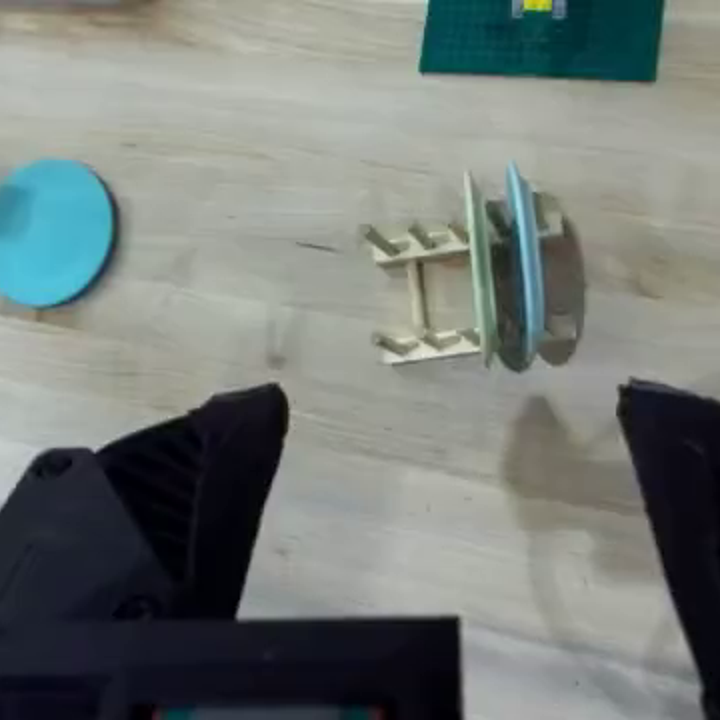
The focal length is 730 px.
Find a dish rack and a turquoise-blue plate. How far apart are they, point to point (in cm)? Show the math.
Dish rack: at (425, 297), depth: about 49.2 cm
Turquoise-blue plate: at (49, 233), depth: about 55.8 cm
Offset across the image: about 29.4 cm
Depth offset = 55.8 - 49.2 = 6.6 cm
Total distance = sqrt(offset across the image^2 + depth offset^2) = sqrt(29.4^2 + 6.6^2) = 30.1 cm
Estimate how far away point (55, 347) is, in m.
0.550
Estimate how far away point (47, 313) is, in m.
0.555
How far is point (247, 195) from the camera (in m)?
0.530
